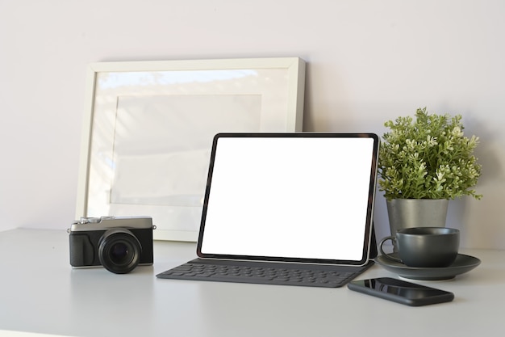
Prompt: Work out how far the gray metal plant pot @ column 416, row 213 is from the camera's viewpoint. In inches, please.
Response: 62.3

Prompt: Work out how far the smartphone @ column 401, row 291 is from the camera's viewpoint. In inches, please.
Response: 49.6

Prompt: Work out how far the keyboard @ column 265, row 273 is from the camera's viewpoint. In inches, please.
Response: 55.6

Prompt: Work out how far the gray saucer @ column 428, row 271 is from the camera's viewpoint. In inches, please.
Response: 52.1

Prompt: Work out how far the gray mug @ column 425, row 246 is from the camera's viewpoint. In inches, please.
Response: 52.4

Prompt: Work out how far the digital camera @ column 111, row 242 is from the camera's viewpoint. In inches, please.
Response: 56.3

